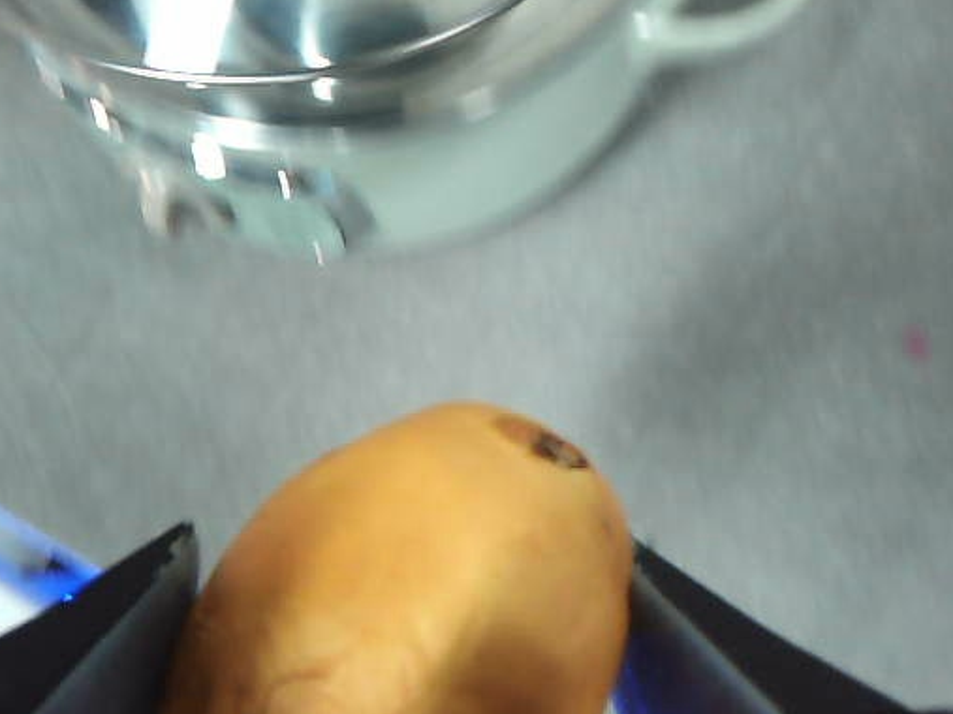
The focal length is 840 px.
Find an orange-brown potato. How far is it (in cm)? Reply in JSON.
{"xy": [401, 628], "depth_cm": 9.1}
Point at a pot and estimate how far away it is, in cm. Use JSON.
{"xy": [450, 158], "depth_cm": 25.8}
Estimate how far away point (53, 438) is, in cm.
37.6
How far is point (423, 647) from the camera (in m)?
0.089
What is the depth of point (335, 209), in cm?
27.3
